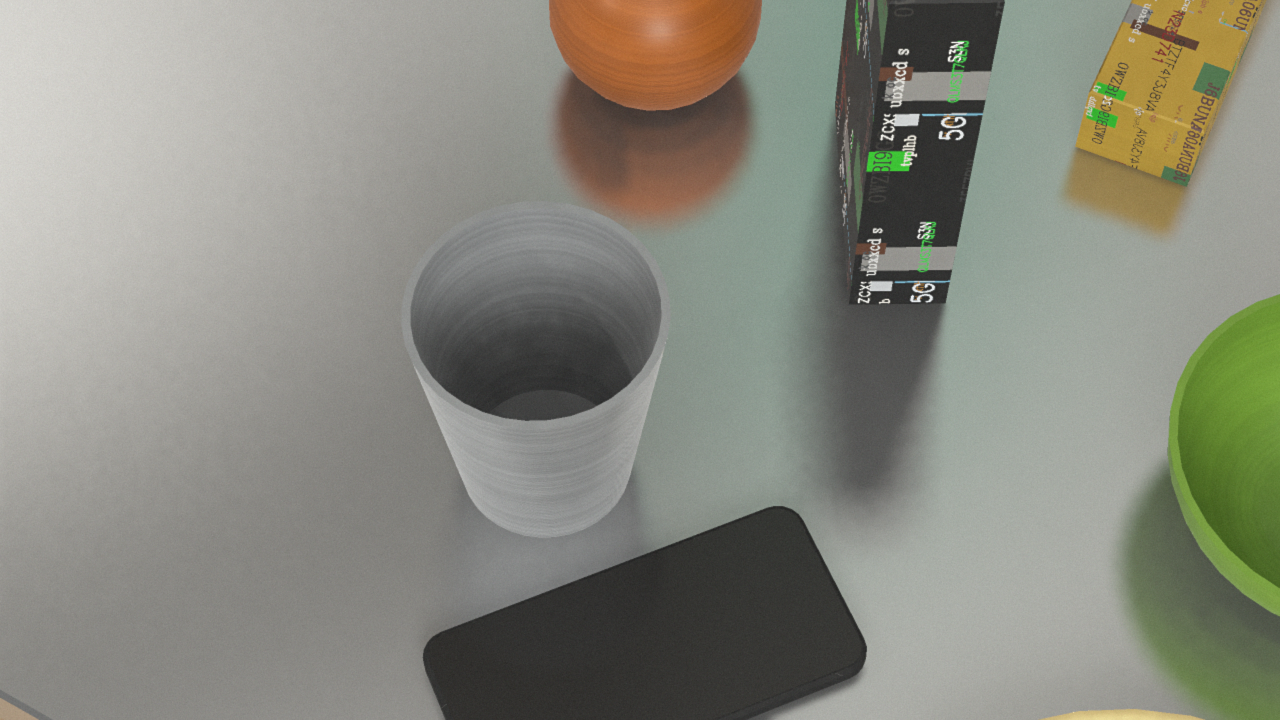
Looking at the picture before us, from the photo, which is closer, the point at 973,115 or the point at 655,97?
the point at 973,115

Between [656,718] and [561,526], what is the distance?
0.265ft

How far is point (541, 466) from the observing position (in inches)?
32.45

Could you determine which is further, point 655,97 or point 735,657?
point 655,97

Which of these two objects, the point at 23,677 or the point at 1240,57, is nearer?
the point at 23,677

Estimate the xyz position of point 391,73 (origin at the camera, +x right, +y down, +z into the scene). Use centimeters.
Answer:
(-10.1, -11.6, 99.8)

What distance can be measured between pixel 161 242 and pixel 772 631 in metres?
0.288

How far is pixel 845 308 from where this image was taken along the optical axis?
0.939 m

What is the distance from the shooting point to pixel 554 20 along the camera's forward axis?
3.133 ft

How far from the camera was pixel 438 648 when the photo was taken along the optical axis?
857mm

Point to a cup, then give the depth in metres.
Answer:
[536, 354], 0.900 metres

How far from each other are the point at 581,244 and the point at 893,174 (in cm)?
11.4

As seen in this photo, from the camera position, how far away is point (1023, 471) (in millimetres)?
903

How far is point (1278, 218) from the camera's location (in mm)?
961

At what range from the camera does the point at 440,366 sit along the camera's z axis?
0.858 m

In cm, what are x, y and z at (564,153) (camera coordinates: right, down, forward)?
(-3.0, -8.2, 97.7)

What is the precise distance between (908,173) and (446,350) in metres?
0.174

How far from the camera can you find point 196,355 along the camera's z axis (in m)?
0.929
